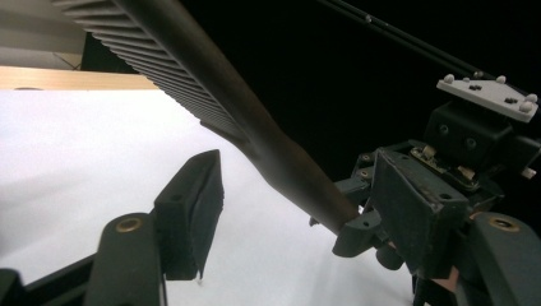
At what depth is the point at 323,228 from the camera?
14.44 inches

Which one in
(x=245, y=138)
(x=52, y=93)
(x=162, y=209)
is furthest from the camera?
(x=52, y=93)

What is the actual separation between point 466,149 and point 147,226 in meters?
0.202

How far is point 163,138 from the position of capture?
371 mm

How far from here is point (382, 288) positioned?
0.319 meters

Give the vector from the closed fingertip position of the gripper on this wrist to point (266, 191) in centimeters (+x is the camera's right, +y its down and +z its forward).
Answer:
(-1.6, 4.5, 26.5)

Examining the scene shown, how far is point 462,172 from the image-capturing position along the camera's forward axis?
189 mm

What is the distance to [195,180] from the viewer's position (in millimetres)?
77

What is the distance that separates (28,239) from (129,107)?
248mm

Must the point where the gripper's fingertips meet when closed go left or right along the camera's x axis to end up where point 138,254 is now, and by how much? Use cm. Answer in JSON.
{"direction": "left", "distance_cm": 3.6}

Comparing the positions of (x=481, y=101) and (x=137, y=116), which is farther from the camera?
(x=137, y=116)

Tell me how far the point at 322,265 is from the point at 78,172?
261mm

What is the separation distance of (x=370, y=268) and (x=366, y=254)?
2.6cm

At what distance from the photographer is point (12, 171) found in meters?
0.222

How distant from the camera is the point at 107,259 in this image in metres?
0.054

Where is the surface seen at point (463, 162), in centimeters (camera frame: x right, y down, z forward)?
(13.3, 0.6, 18.9)

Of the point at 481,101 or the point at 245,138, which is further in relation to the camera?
the point at 481,101

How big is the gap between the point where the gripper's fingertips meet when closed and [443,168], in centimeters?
13.7

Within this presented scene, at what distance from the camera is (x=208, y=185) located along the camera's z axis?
81 millimetres

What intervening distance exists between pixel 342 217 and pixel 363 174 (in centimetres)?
5.8

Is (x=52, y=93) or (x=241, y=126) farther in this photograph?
(x=52, y=93)

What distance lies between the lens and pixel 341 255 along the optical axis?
145 millimetres

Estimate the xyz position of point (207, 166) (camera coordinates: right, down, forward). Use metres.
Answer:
(-0.020, 0.004, 0.086)

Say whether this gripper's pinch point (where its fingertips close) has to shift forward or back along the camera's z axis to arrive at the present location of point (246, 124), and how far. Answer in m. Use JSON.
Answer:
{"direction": "back", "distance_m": 0.035}

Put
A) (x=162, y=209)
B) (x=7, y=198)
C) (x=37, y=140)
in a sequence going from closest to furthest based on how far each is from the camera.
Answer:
1. (x=162, y=209)
2. (x=7, y=198)
3. (x=37, y=140)

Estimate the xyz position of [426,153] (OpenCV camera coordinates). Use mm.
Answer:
(116, 0, 205)

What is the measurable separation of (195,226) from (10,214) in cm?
20.6
